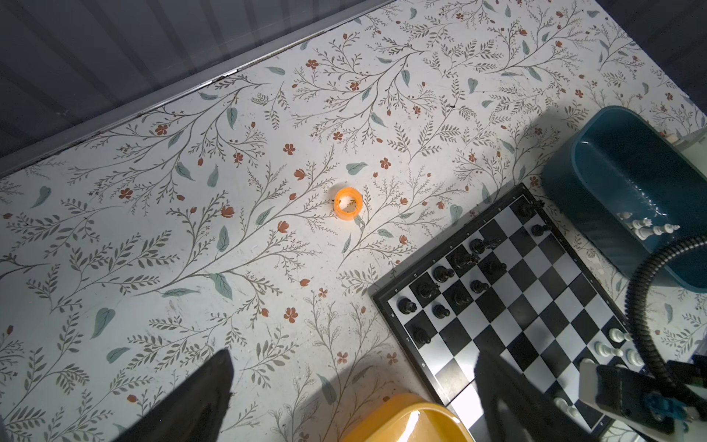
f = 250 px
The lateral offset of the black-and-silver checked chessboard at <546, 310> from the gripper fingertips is twenty-six centimetres right.
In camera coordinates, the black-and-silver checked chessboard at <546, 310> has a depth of thirty-three centimetres.
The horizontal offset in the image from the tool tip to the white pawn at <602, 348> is thirty-two centimetres right.
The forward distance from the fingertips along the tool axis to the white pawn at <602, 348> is fifteen centimetres.
